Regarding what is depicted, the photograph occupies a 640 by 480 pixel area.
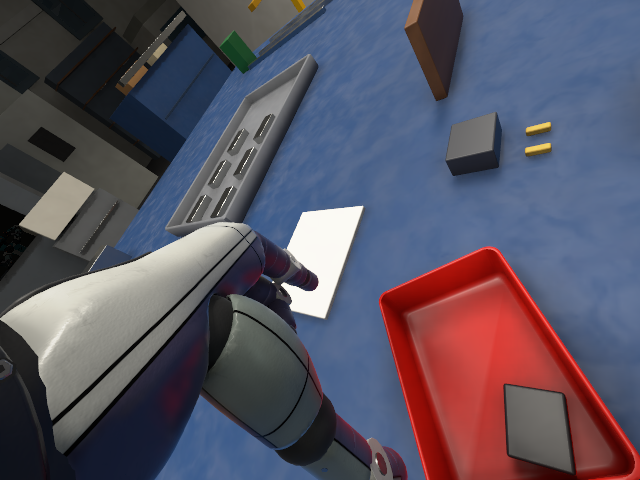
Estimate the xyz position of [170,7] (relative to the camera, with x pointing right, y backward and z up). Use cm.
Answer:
(-397.2, -770.2, 617.8)

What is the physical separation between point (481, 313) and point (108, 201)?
3.696 m

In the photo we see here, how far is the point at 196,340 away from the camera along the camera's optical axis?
0.215ft

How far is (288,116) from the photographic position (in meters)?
0.765

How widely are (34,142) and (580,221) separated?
7.293 m

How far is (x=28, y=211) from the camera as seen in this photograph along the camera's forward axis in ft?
9.096

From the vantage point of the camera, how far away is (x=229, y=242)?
10.5 centimetres

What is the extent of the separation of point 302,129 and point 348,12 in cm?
57.0

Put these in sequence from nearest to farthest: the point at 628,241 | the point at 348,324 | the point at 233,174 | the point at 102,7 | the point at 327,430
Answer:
the point at 327,430, the point at 628,241, the point at 348,324, the point at 233,174, the point at 102,7

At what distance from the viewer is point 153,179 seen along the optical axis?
646.5 centimetres

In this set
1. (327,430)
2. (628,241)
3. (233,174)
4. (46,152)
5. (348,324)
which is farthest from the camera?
(46,152)

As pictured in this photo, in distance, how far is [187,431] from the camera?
41.6 cm

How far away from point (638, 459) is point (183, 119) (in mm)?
3503

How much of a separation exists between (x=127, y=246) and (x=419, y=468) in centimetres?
131.2

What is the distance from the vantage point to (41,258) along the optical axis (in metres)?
2.824

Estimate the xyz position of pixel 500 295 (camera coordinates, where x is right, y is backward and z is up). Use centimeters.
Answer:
(15.9, -25.6, -4.9)

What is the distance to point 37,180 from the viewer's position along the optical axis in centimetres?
507.0

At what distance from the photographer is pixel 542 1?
0.418m

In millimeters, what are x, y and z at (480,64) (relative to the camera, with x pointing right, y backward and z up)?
(239, -431, 261)

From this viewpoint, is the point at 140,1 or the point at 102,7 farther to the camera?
the point at 140,1

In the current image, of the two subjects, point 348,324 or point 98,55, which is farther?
point 98,55

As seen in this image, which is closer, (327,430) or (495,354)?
(327,430)

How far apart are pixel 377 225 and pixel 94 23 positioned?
436.39 inches
